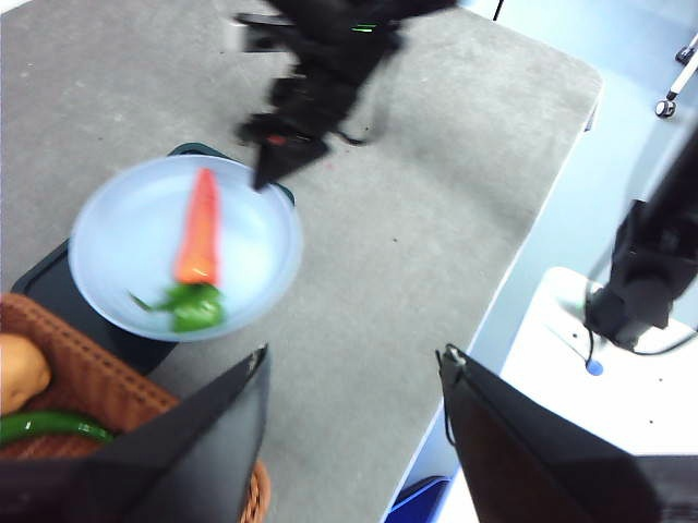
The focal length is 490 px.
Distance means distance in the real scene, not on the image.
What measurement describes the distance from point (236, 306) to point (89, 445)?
167 millimetres

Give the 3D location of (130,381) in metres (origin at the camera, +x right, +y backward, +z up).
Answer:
(-0.176, -0.386, -0.093)

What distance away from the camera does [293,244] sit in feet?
1.737

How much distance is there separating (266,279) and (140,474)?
1.469 ft

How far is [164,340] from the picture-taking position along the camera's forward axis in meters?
0.464

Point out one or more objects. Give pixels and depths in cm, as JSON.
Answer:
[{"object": "plate", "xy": [121, 241], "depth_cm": 51.7}]

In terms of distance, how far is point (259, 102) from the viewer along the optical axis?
26.38 inches

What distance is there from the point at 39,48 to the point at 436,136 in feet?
1.815

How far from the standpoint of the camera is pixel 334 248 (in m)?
0.554

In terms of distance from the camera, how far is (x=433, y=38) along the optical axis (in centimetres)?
80.9

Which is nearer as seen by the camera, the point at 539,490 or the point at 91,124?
the point at 539,490

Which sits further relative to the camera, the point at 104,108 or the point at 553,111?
the point at 553,111

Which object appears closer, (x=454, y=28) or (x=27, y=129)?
(x=27, y=129)

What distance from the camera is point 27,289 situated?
1.560 ft

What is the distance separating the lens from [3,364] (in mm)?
374

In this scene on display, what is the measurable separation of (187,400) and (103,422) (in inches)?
14.23

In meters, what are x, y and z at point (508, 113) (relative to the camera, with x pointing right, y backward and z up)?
(0.221, -0.725, 0.217)

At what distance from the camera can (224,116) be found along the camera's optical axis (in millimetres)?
648
